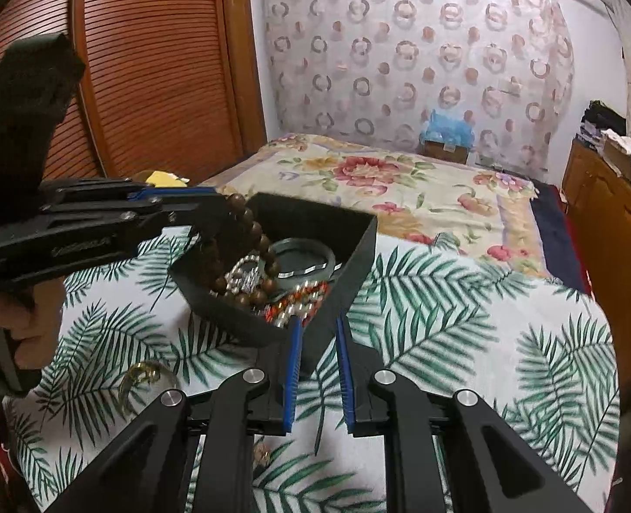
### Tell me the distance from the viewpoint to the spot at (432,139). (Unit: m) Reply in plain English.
It's about 1.57 meters away.

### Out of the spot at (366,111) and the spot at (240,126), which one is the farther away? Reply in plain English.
The spot at (366,111) is deeper.

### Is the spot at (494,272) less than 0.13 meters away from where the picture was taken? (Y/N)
N

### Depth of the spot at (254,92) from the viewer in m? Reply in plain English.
Roughly 1.85 meters from the viewpoint.

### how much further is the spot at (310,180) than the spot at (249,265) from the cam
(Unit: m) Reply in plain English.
The spot at (310,180) is farther by 0.79 meters.

